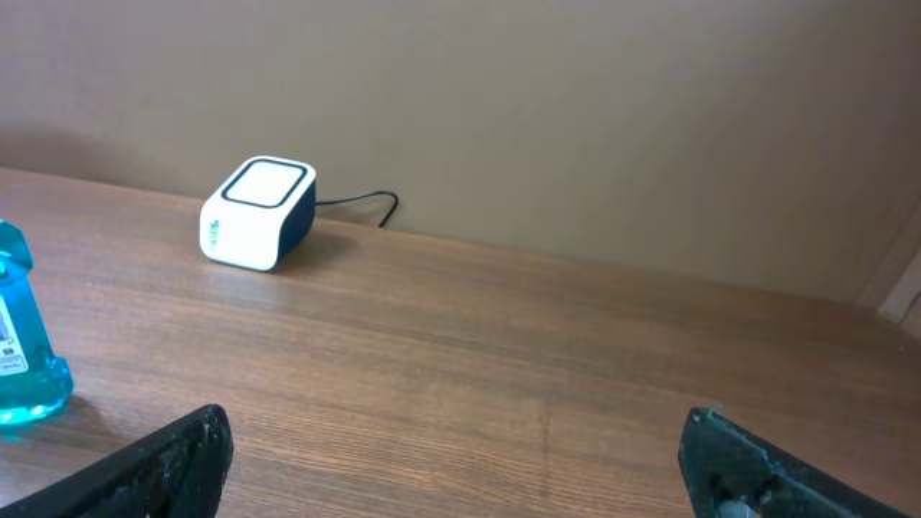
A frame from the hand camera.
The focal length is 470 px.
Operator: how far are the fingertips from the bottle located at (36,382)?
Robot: Something like 31.9 cm.
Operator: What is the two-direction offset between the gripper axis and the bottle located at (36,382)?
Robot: Go 25.6 cm to the left and 11.5 cm down.
